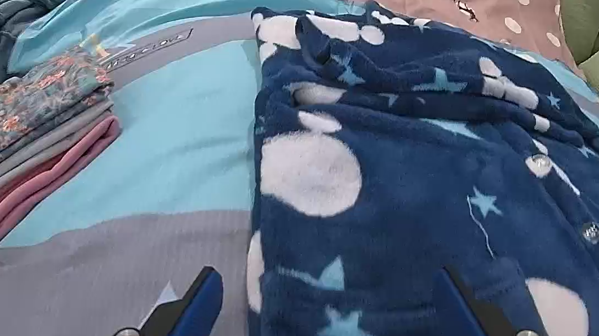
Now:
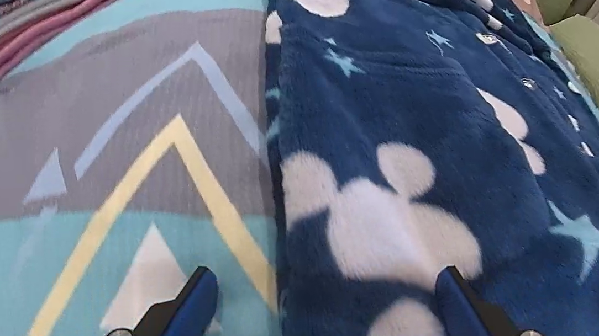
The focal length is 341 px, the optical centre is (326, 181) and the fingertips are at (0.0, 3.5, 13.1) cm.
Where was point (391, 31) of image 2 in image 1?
[417, 218]
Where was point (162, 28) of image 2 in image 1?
[132, 248]
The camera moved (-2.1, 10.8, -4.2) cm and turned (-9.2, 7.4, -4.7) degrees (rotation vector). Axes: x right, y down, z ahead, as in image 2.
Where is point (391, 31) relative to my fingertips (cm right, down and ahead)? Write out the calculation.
Match in image 1: (417, 218)
Lens distortion: too large to triangulate
Estimated depth: about 22.5 cm
Right of the camera: about 4.7 cm
Down from the camera: about -10.9 cm
Offset = (right, down, depth) - fingertips = (4.7, -10.9, 22.5) - (0.0, 3.5, 13.1) = (4.7, -14.4, 9.4) cm
Between the fingers? no
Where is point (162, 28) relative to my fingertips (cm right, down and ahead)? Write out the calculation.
Match in image 1: (132, 248)
Lens distortion: too large to triangulate
Estimated depth: about 20.2 cm
Right of the camera: about -11.5 cm
Down from the camera: about -10.8 cm
Offset = (right, down, depth) - fingertips = (-11.5, -10.8, 20.2) - (0.0, 3.5, 13.1) = (-11.5, -14.3, 7.1) cm
Between the fingers? no
